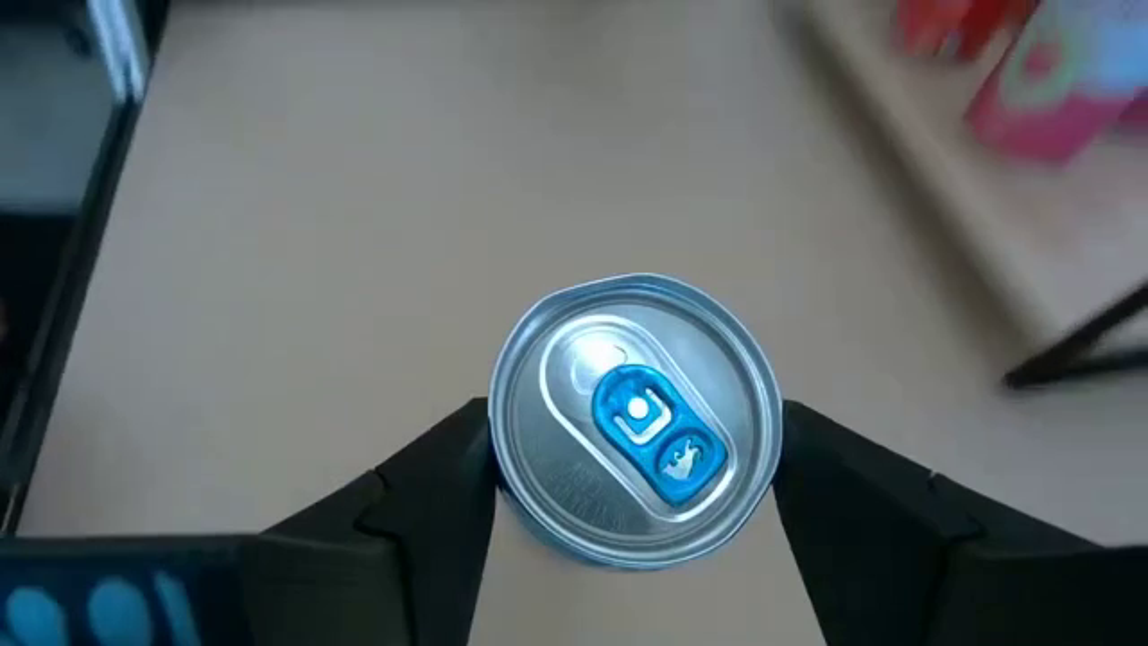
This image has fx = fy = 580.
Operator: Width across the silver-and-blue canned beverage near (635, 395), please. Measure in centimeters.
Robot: roughly 4.7 cm
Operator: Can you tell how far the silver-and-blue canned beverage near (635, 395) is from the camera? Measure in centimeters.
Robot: roughly 9.4 cm
